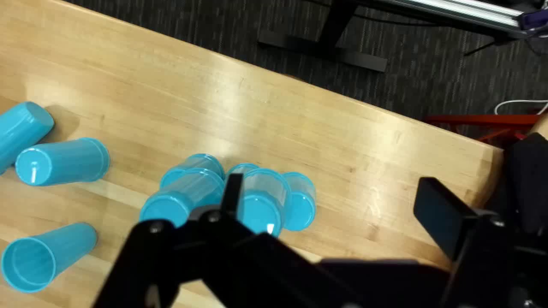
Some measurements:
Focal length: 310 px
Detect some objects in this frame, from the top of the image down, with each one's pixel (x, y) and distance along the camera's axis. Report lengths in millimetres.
black metal stand: [341, 12]; 889 mm
blue plastic cup: [23, 125]; 479 mm
red metal frame: [511, 125]; 951 mm
blue plastic cup: [84, 159]; 476 mm
blue plastic cup: [206, 161]; 490 mm
blue plastic cup: [266, 193]; 294 mm
blue plastic cup: [174, 202]; 285 mm
blue plastic cup: [300, 212]; 377 mm
blue plastic cup: [29, 265]; 454 mm

